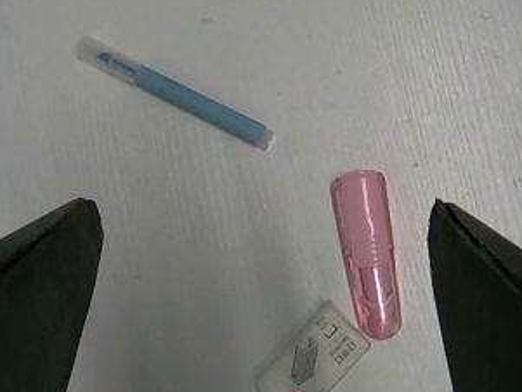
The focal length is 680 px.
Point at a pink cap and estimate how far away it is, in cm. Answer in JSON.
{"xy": [358, 193], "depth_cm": 34.7}
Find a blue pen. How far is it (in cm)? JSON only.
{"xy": [92, 52], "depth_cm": 37.7}
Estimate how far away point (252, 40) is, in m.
0.375
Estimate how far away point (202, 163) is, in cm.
36.8
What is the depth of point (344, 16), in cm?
37.3
